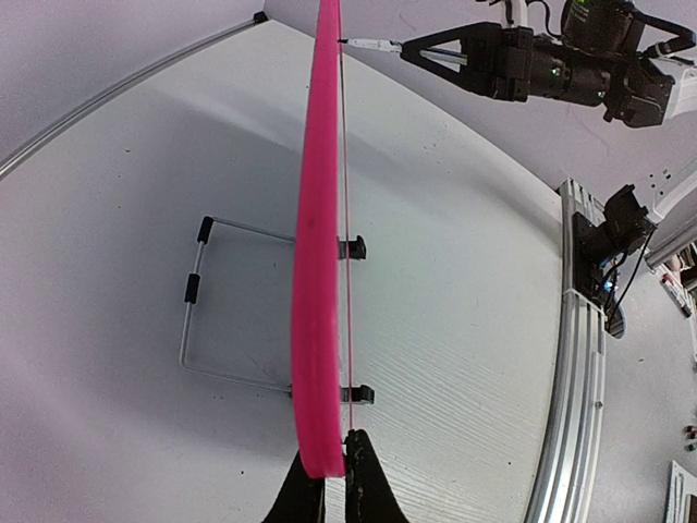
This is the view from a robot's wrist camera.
Find the distance between the spot at pixel (522, 479) and the camera. Answer in a sentence.
The spot at pixel (522, 479) lies at roughly 0.326m from the camera.
Can you tell me whether the spot at pixel (92, 167) or the spot at pixel (643, 357) is closer to the camera? Answer in a sentence.
For the spot at pixel (92, 167) versus the spot at pixel (643, 357), closer to the camera is the spot at pixel (92, 167).
Report the depth value at the spot at pixel (139, 121). Answer in a sentence.
Measured from the camera, the spot at pixel (139, 121) is 0.411m away.
Between the spot at pixel (555, 233) and the spot at pixel (127, 477), which is at greater depth? Answer in a sentence.
As for the spot at pixel (555, 233) and the spot at pixel (127, 477), the farther away is the spot at pixel (555, 233).
Determine the distance from the spot at pixel (522, 479) to the spot at pixel (92, 167). Answer in a sentence.
The vector from the spot at pixel (522, 479) to the spot at pixel (92, 167) has a length of 0.601m.
Please tell me the depth of the spot at pixel (357, 114) as seen from the camera. Answer in a sentence.
From the viewpoint of this photo, the spot at pixel (357, 114) is 0.556m away.
